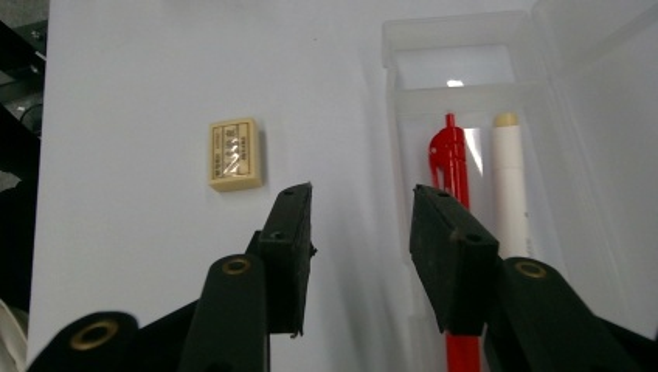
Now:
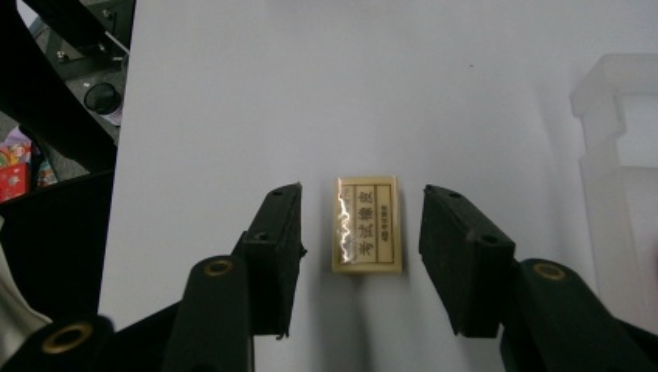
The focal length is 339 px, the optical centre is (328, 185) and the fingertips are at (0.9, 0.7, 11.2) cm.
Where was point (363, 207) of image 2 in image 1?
[229, 139]
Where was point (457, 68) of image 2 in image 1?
[304, 43]
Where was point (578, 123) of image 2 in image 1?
[385, 72]
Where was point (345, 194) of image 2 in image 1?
[216, 134]
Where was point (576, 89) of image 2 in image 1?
[383, 48]
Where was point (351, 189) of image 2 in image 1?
[220, 130]
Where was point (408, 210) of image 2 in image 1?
[270, 143]
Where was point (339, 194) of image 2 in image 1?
[211, 134]
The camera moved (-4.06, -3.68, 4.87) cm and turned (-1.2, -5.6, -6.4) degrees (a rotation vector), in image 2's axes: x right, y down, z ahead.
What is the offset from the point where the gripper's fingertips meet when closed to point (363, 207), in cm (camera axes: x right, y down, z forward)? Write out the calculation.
Match in image 1: (229, 139)
Lens distortion: small
Without the rotation = (229, 139) rotated by (1.2, 5.6, 6.4) degrees = (270, 124)
Shift in x = 270 - 363 = -93 px
Pixels from centre = 270 - 328 = -58 px
Depth = (focal length · move right - pixels from centre · move ahead) / shift = (339 · (-4.06) - (-58) · 4.87) / (-93) = (-1376.34 - (-282.46)) / (-93) = -1093.88 / (-93) = 11.8 cm
Right of the camera = (x - centre x) · depth / focal length = (363 - 328) · 11.8 / 339 = 1.2 cm
Down from the camera = (y - centre y) · depth / focal length = (207 - 185) · 11.8 / 339 = 0.8 cm
Offset = (right, down, depth) - fingertips = (1.2, 0.8, 11.8) - (0.9, 0.7, 11.2) = (0.3, 0.1, 0.6) cm
Would the fingertips close on that exact spot? maybe
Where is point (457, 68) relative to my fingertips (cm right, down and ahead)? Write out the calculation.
Match in image 1: (304, 43)
Lens distortion: small
Without the rotation = (304, 43) rotated by (1.2, 5.6, 6.4) degrees = (354, 35)
Shift in x = 354 - 457 = -103 px
Pixels from centre = 354 - 328 = 26 px
Depth = (focal length · move right - pixels from centre · move ahead) / shift = (339 · (-4.06) - 26 · 4.87) / (-103) = (-1376.34 - 126.62) / (-103) = -1502.96 / (-103) = 14.6 cm
Right of the camera = (x - centre x) · depth / focal length = (457 - 328) · 14.6 / 339 = 5.6 cm
Down from the camera = (y - centre y) · depth / focal length = (68 - 185) · 14.6 / 339 = -5.0 cm
Offset = (right, down, depth) - fingertips = (5.6, -5.0, 14.6) - (0.9, 0.7, 11.2) = (4.7, -5.7, 3.4) cm
Would the fingertips close on that exact spot? no
